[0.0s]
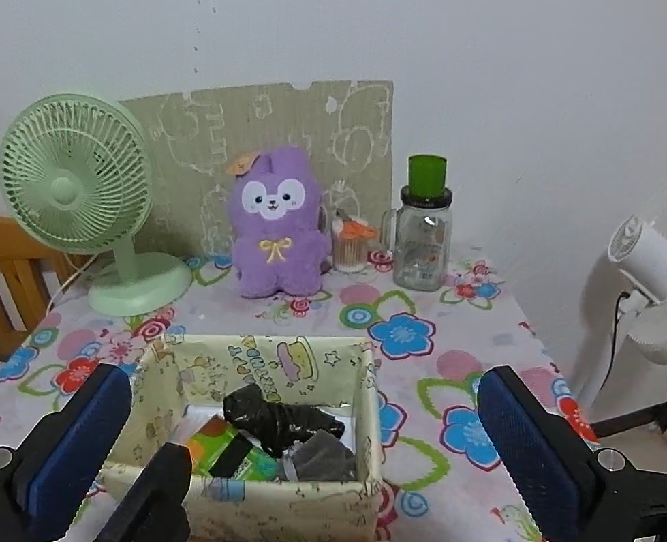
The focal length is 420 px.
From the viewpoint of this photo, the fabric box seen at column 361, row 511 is 24.2 cm away.
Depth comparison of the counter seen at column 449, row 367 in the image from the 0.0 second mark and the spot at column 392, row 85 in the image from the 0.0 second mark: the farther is the spot at column 392, row 85 in the image from the 0.0 second mark.
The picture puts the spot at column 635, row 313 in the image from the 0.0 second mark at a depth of 63.8 cm.
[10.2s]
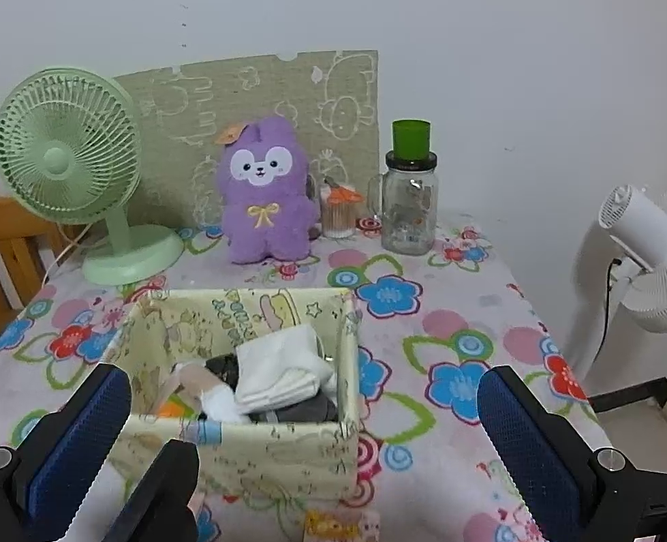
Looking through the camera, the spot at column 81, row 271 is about 60.6 cm away.
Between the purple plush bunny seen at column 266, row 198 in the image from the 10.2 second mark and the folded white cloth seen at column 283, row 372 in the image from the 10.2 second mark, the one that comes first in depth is the folded white cloth.
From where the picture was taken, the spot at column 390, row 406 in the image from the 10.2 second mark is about 37.6 cm away.
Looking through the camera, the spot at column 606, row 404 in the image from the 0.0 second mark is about 104.5 cm away.
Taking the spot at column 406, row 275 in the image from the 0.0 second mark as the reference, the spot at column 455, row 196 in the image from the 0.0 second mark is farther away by 9.6 cm.
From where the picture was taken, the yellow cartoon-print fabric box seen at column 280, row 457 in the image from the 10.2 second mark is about 25.5 cm away.
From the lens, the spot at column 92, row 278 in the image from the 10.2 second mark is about 57.6 cm away.
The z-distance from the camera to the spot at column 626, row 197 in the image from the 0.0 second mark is 70.1 cm.
